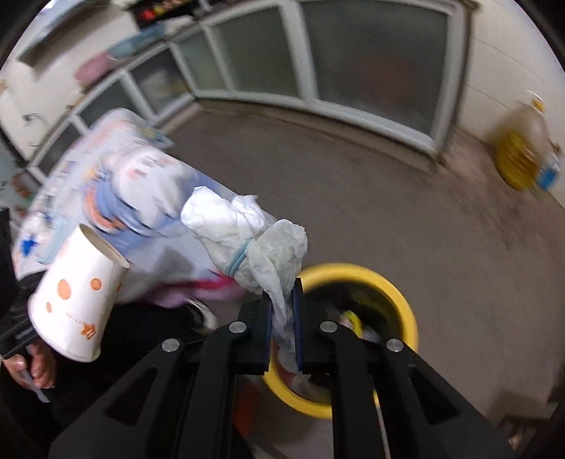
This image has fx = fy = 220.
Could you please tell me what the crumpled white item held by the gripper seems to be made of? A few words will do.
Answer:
Thin, crinkly plastic
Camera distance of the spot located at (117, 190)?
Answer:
25.0 cm.
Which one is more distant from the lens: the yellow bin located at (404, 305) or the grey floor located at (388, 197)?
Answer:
The grey floor.
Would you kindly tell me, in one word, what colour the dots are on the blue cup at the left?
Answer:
Orange, though the cup is white rather than blue.
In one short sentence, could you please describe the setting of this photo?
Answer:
It looks like a kitchen with low cabinets along the wall.
